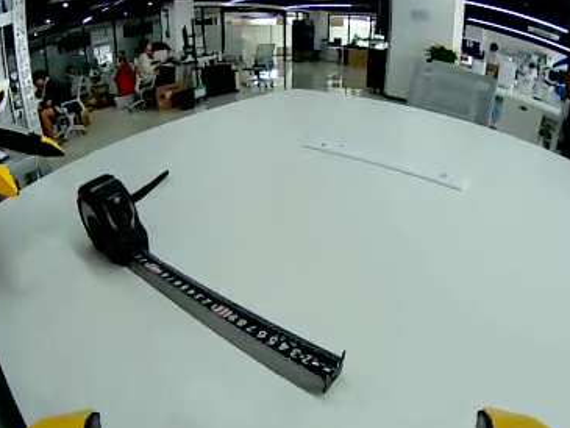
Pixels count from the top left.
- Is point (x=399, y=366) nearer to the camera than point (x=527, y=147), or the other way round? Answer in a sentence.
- When point (x=527, y=147) and point (x=399, y=366) are compared by distance to the camera, the closer is point (x=399, y=366).
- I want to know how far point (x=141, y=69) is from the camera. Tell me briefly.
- Point (x=141, y=69) lies at roughly 447.5 cm from the camera.
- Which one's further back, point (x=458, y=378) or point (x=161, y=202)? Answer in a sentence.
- Comparing how far point (x=458, y=378) and point (x=161, y=202) are from the camera, the farther is point (x=161, y=202).
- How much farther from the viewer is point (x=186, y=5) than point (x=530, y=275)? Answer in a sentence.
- How much farther point (x=186, y=5) is than point (x=530, y=275) from the camera: 494.5 cm.
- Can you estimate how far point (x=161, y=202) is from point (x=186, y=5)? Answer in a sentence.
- The actual distance between point (x=186, y=5) and point (x=161, y=202) is close to 649.6 cm.
